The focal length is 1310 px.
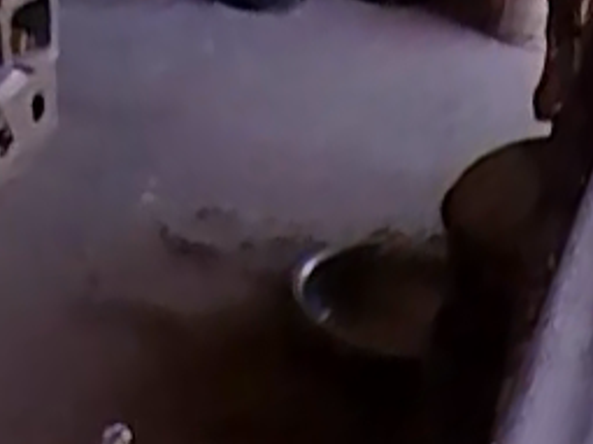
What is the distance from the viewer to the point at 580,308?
3.551ft

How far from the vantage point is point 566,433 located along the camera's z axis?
1.132 meters

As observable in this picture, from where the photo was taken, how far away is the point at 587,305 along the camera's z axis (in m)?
1.076

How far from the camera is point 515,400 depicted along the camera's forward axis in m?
1.179

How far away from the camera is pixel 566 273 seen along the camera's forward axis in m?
1.075
